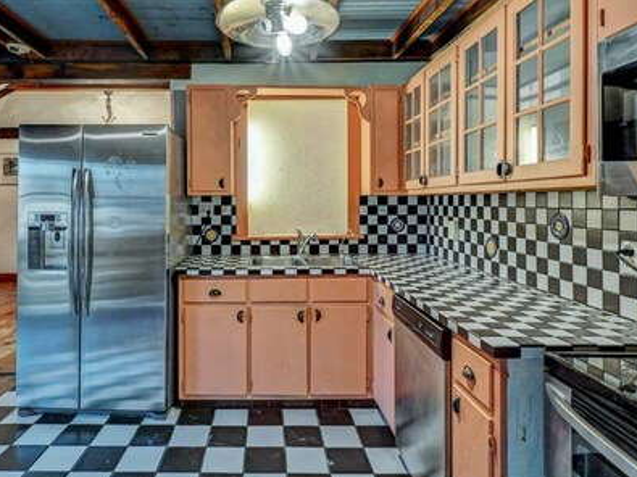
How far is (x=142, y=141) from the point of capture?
99.9 inches

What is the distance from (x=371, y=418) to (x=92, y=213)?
201 centimetres

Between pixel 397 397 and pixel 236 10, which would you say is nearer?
pixel 236 10

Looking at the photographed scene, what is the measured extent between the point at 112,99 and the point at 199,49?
142 inches

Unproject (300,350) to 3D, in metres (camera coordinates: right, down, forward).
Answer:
(-0.12, 0.66, 2.82)

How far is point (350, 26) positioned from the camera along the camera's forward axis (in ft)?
9.62

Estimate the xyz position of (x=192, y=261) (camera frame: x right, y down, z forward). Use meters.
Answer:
(-0.83, 0.15, 2.95)

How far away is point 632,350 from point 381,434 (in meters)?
1.52

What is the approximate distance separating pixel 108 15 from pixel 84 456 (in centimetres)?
234

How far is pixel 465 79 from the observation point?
89.1 inches

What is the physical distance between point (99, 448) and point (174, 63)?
251 centimetres

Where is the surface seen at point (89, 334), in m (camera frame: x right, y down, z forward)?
(-1.35, 0.56, 2.62)

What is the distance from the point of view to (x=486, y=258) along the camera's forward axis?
8.78 feet

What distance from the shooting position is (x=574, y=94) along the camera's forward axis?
1475mm

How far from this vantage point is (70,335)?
2.61 m

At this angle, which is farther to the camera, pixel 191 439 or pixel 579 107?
pixel 191 439

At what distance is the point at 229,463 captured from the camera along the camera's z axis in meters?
2.32

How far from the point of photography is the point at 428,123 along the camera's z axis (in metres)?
2.73

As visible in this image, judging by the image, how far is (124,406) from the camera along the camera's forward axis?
8.76 ft

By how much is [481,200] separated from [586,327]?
1186 mm

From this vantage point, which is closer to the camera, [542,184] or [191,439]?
[542,184]
